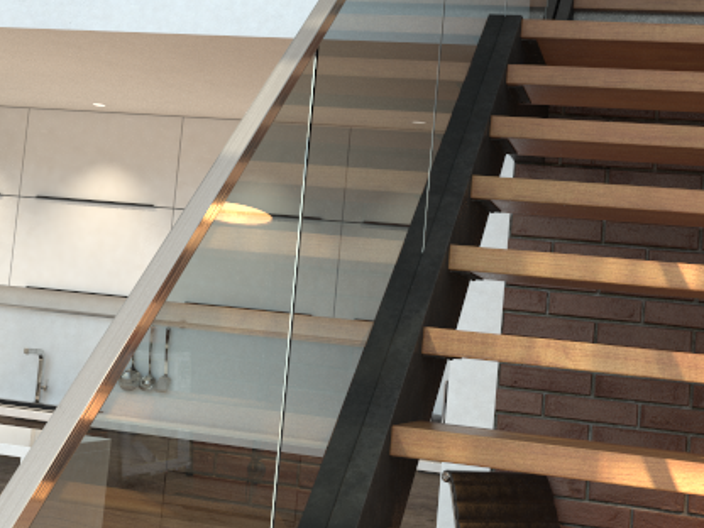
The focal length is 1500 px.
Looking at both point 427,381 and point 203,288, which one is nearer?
point 203,288

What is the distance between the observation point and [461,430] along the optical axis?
267cm

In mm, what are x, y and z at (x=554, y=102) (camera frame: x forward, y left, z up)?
(4087, -536, 434)

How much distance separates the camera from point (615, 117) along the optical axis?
5.10 meters

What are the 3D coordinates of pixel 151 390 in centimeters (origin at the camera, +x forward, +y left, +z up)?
(148, 20, -12)

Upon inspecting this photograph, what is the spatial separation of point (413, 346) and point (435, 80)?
0.59m

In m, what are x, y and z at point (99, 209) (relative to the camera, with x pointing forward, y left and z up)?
(7.64, 1.30, 0.28)

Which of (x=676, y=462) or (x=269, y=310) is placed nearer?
(x=269, y=310)

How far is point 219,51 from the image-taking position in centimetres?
571

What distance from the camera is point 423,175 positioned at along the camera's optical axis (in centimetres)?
299

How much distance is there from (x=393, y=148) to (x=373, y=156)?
0.18 meters

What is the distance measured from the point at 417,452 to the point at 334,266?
47cm

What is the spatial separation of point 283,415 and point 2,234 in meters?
5.98

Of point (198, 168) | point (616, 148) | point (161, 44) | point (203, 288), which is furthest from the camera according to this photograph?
point (198, 168)

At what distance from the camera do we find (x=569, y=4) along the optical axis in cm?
577

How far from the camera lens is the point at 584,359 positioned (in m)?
2.78

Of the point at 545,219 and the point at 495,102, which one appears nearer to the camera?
the point at 495,102

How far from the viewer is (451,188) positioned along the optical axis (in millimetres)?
3276

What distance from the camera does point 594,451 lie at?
2521 mm

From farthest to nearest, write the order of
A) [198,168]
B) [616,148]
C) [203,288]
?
1. [198,168]
2. [616,148]
3. [203,288]

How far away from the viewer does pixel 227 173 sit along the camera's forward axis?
1.65 metres

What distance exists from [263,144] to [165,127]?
5.87 m

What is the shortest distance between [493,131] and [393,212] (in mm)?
970
